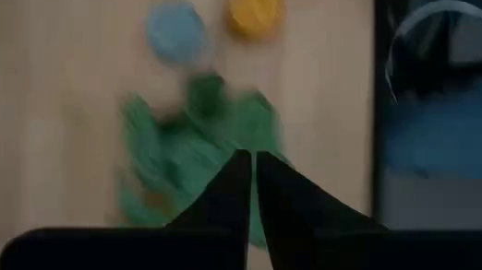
(1) Sighting down the gripper, is the green plant at pixel (195, 146) within 0.04 meters of that line?
Solution: No.
(2) how far is the green plant at pixel (195, 146) in front of gripper along the direction its pointing
Reply in plain English.
Solution: About 0.207 meters, forward only.
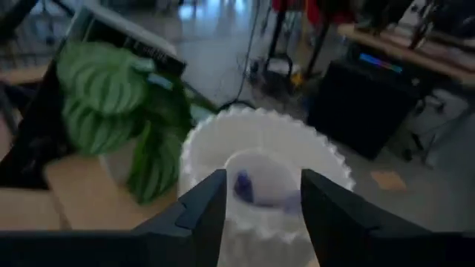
(3) how far is the white ribbed pot at pixel (260, 178) in front of gripper along the direction its pointing
Reply in plain English.
Solution: About 0.051 meters, forward only.
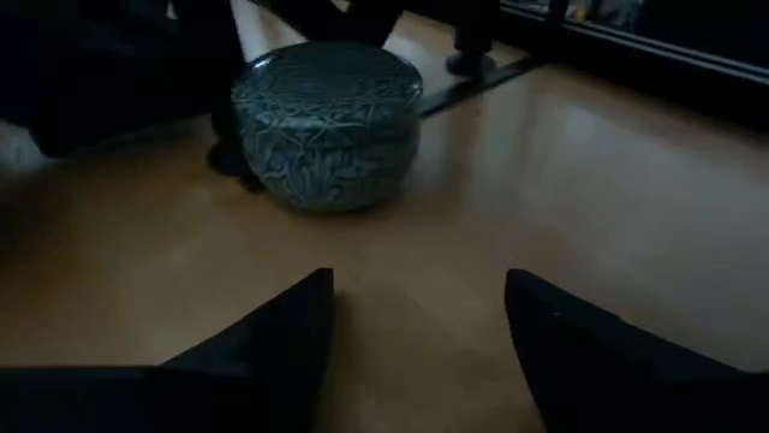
(4) how far is the small round patterned bowl at pixel (327, 124) in front of gripper along the direction its pointing
Reply in plain English.
Solution: About 0.018 meters, forward only.
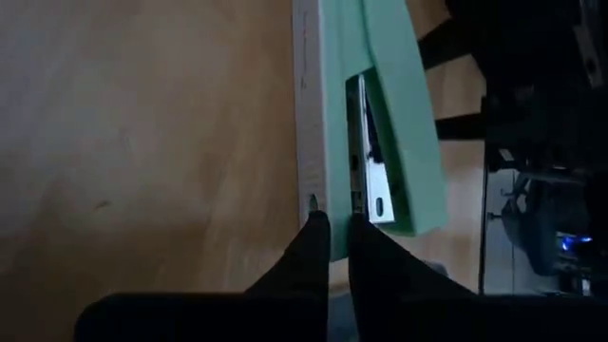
(5) how far is the stapler at pixel (366, 113) in front of gripper along the direction its pointing
Reply in plain English.
Solution: About 0.025 meters, forward only.
